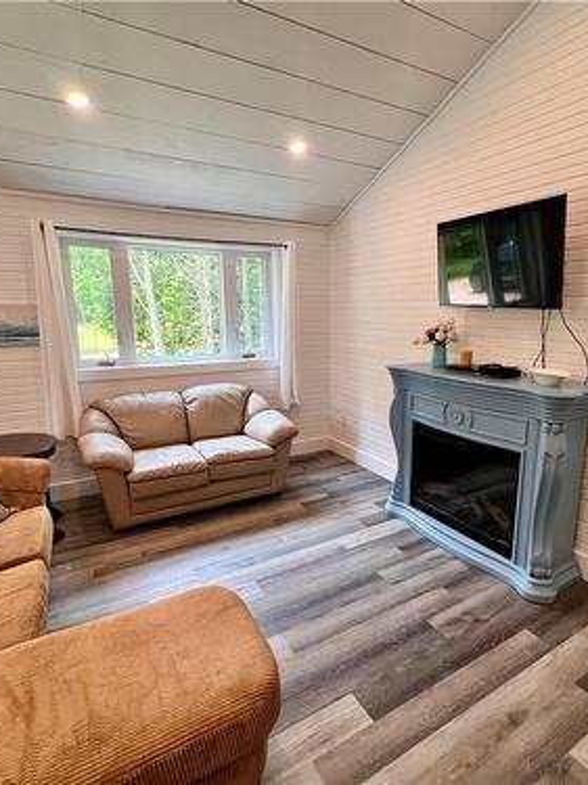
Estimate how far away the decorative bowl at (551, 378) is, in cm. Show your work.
Endpoints: (528, 373), (569, 376)
Actual size ≈ 20.8 cm
Apparent size = √((569 − 528)² + (376 − 373)²) = 41 px
Focal length ≈ 430 px
Distance from the camera = focal length × actual size ÷ apparent size = 430 × 20.8 ÷ 41 = 218.1 cm
